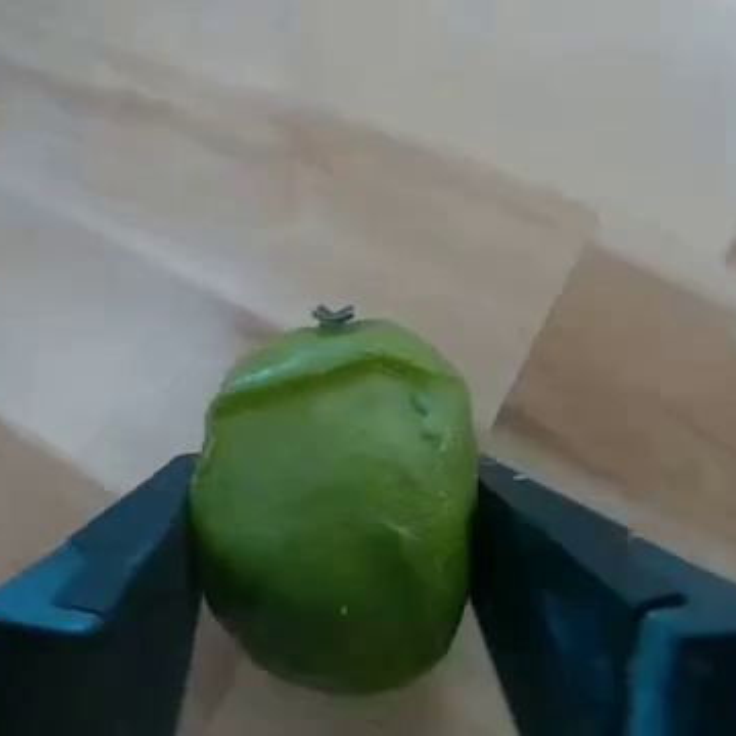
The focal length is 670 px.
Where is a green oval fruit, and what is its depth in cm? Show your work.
Location: (334, 489)
Endpoints: (193, 489), (470, 514)
Span in the image = √((470 − 193)² + (514 − 489)²) = 278 px
Real span ≈ 3.6 cm
Distance from the camera = focal length × real span / span in the image = 670 × 3.6 / 278 = 8.7 cm
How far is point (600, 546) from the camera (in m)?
0.072
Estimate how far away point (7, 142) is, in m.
0.153
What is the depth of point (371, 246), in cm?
12.8
